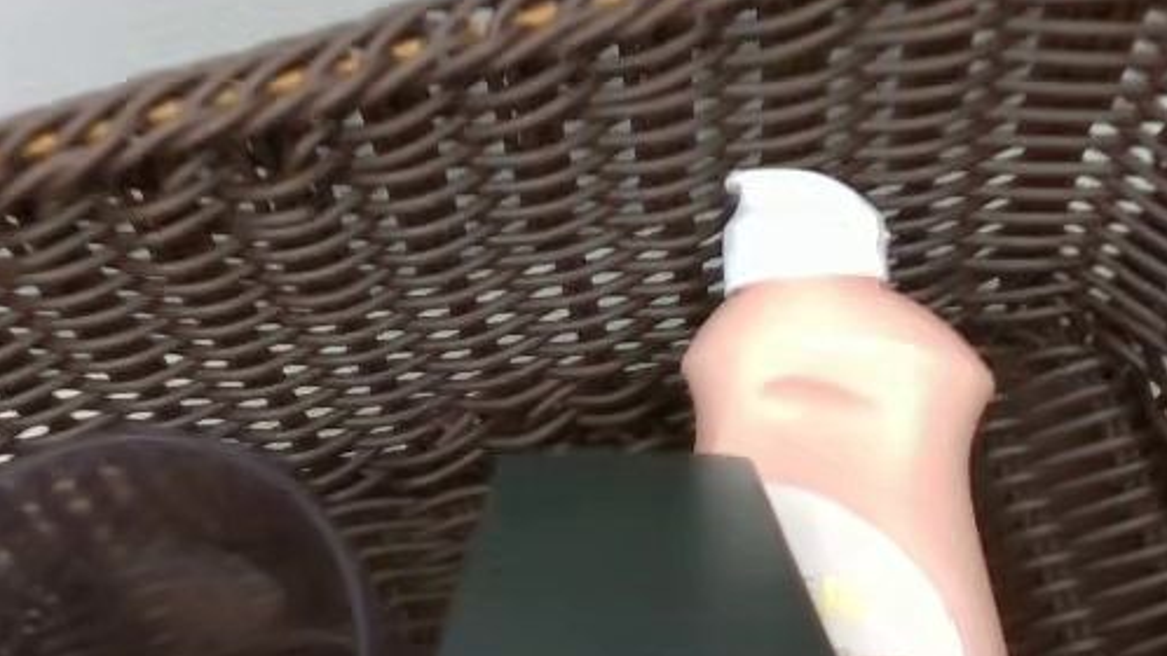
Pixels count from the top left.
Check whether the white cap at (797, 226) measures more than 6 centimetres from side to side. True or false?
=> false
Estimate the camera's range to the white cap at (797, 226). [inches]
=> 9.6 inches
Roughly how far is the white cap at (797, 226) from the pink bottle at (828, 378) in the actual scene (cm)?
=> 2.9 centimetres
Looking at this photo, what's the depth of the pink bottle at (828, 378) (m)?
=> 0.235 metres
